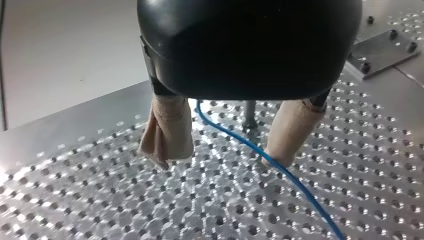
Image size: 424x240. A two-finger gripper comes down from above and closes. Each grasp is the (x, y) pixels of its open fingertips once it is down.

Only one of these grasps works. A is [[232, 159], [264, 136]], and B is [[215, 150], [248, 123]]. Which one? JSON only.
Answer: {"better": "A", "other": "blocked"}

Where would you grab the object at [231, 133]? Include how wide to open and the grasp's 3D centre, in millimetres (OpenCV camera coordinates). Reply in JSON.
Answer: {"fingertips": [[231, 147], [245, 134]], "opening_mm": 22, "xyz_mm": [23, 11, 301]}

